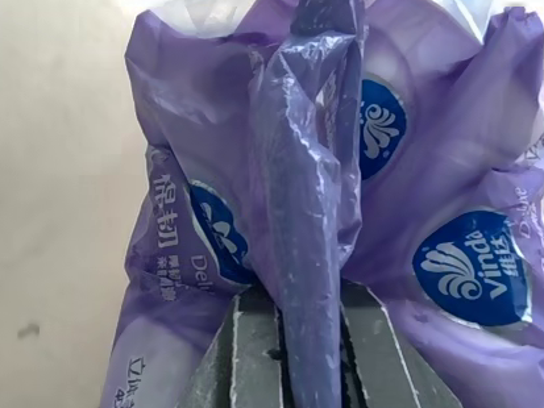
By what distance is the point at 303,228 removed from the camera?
71 mm

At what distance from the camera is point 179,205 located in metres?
0.116

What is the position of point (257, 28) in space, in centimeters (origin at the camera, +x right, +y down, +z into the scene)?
(-0.3, -3.6, 10.8)

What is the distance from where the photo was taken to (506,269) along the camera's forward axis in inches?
4.29

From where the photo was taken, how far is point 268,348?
0.226 ft

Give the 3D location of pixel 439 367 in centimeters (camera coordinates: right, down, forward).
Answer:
(3.1, 3.0, 9.6)

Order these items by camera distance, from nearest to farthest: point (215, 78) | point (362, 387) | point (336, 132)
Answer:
point (362, 387), point (336, 132), point (215, 78)

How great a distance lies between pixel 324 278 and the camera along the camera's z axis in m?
0.069

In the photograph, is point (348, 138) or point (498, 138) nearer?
point (348, 138)

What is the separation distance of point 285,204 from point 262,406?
0.089 ft

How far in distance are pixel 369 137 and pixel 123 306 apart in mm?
69

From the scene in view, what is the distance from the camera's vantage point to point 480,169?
0.380ft

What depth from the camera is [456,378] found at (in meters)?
0.093

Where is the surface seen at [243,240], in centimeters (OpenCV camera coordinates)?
(-0.6, 0.7, 10.7)

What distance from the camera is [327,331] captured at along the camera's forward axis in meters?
0.067

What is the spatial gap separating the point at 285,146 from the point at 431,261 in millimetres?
53

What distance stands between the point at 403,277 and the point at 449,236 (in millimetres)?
13

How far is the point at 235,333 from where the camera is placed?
0.237ft

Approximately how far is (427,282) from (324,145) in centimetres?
4.6

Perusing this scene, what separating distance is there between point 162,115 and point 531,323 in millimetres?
87

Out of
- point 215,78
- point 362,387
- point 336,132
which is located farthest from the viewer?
point 215,78

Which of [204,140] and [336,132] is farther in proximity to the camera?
[204,140]
